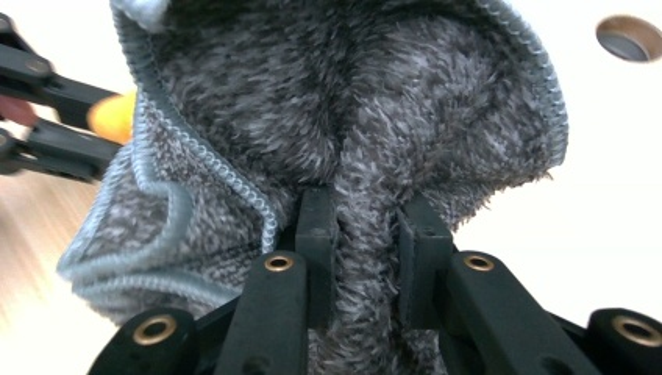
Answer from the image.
i need the depth for the grey fleece cloth at x=344, y=100
9.1 centimetres or so.
Quick one: depth of the point at x=611, y=57?
It's about 25.4 centimetres away.
Kindly provide the distance between the grey fleece cloth at x=344, y=100 and the point at x=561, y=57.
It comes to 24.9 centimetres.
What is the distance between the camera and the point at x=259, y=75?
8.0 centimetres.
